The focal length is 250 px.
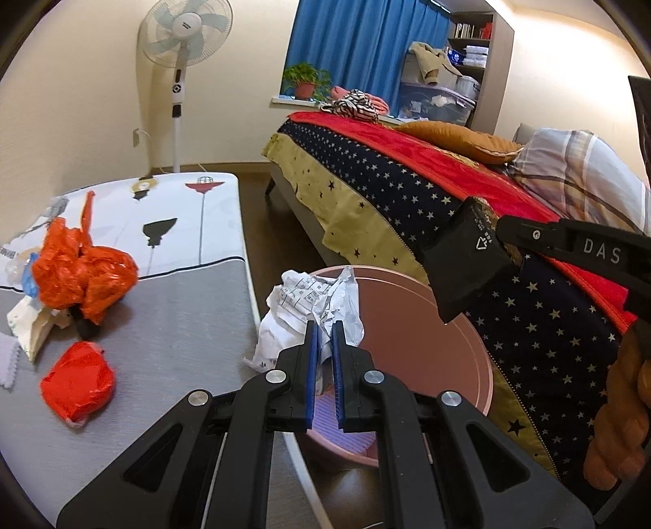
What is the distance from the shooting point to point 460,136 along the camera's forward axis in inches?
25.90

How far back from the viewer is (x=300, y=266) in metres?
0.899

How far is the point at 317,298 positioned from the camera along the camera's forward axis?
0.140m

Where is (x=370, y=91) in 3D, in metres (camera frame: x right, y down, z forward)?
(0.419, -1.643, 1.920)

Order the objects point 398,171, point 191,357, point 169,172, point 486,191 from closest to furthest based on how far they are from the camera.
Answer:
point 191,357
point 486,191
point 398,171
point 169,172

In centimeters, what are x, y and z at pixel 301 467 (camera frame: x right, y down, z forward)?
(-1.5, 12.9, 12.1)

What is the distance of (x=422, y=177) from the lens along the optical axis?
1.108ft

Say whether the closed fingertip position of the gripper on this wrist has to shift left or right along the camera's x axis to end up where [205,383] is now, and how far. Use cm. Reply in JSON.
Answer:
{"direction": "left", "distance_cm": 8.8}

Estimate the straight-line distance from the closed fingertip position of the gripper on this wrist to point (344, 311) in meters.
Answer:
0.015

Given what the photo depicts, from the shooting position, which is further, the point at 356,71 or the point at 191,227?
the point at 356,71

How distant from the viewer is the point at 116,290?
15.2 centimetres

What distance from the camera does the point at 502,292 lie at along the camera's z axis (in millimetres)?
232

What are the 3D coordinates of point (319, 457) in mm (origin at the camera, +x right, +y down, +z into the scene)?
(-4, 145, 149)

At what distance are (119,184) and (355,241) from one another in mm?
523

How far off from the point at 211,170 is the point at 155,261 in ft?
4.329

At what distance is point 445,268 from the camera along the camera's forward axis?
187mm

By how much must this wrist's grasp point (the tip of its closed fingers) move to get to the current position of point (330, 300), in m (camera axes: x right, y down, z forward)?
(0.003, -0.016, 0.008)

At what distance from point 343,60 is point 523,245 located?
236.1cm

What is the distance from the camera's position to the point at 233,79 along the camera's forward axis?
1.047 metres

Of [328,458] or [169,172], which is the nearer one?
[328,458]

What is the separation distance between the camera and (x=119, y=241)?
26.0cm

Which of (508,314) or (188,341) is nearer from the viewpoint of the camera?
(188,341)

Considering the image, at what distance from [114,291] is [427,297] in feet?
1.160

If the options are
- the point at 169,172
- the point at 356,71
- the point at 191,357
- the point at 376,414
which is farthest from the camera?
the point at 356,71

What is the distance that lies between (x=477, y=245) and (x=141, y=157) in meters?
1.467

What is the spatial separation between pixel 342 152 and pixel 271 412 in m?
0.545

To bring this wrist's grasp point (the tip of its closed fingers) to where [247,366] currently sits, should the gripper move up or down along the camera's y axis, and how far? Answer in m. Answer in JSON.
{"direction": "down", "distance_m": 0.041}
